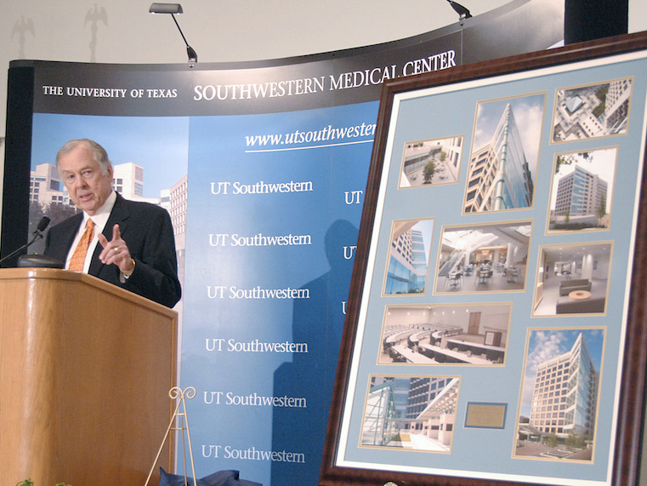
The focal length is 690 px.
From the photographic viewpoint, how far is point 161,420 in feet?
7.41

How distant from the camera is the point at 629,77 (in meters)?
1.39

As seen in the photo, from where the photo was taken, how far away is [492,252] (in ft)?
4.69

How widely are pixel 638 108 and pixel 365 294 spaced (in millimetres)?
668

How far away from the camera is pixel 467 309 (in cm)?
142

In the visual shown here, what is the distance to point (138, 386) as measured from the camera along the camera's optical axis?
2107 mm

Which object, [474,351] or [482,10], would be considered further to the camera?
[482,10]

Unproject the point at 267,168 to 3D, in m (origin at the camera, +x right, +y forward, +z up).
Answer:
(-0.31, 3.86, 0.42)

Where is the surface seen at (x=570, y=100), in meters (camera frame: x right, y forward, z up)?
(0.51, 1.45, 0.30)

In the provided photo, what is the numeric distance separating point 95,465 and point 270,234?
2.11 metres

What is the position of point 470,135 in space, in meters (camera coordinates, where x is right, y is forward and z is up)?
(0.33, 1.55, 0.24)

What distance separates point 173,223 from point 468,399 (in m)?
2.87

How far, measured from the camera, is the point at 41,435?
164 cm

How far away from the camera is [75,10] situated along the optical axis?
483cm

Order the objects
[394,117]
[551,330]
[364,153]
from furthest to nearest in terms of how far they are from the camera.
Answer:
[364,153] → [394,117] → [551,330]

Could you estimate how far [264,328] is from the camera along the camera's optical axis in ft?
12.2

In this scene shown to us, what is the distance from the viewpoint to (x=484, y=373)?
4.41ft

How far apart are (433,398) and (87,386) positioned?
0.95 metres

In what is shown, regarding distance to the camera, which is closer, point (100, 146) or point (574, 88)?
point (574, 88)

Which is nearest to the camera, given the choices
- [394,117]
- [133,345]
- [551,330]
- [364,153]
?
[551,330]

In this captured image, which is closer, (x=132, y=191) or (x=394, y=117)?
(x=394, y=117)

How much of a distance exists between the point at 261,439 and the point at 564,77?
2.69 m

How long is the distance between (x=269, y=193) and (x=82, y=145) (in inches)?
43.4
